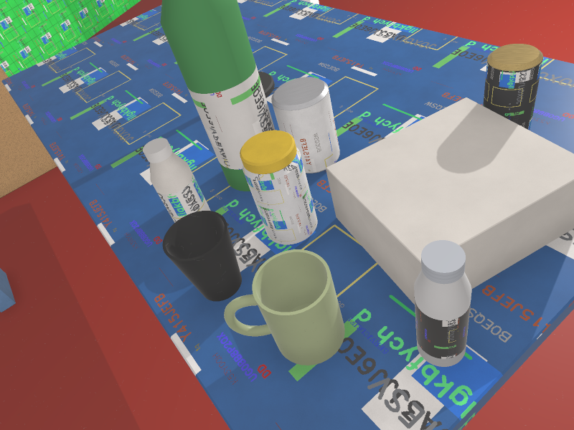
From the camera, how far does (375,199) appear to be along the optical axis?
1.446ft

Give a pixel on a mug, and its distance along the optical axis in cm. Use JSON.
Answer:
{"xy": [293, 292], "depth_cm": 44.9}

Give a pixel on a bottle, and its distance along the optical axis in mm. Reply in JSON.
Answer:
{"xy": [173, 180], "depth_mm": 517}

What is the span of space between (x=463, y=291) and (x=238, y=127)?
0.33 m

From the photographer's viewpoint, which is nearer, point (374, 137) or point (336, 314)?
point (336, 314)

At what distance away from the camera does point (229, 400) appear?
0.41m

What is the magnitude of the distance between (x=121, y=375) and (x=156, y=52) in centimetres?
83.4

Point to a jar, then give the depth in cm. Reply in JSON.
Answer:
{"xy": [279, 186], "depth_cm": 46.4}

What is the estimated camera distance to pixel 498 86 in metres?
0.48

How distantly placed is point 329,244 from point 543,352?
2.442ft

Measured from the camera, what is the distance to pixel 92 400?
115.5 centimetres

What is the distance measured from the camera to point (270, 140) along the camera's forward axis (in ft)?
1.55

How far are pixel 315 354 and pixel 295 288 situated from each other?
6.8 cm

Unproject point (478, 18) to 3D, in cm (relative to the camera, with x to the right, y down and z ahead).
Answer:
(91.4, -93.8, 212.9)

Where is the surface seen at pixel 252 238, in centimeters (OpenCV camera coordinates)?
(-4.3, 2.9, 55.6)

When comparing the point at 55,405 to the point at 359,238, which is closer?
the point at 359,238

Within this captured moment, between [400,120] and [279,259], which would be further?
[400,120]

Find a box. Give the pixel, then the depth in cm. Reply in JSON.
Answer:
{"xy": [455, 193], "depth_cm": 42.3}

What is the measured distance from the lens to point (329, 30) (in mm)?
934

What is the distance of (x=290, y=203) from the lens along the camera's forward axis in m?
0.48

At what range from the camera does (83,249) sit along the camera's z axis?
1.59 metres
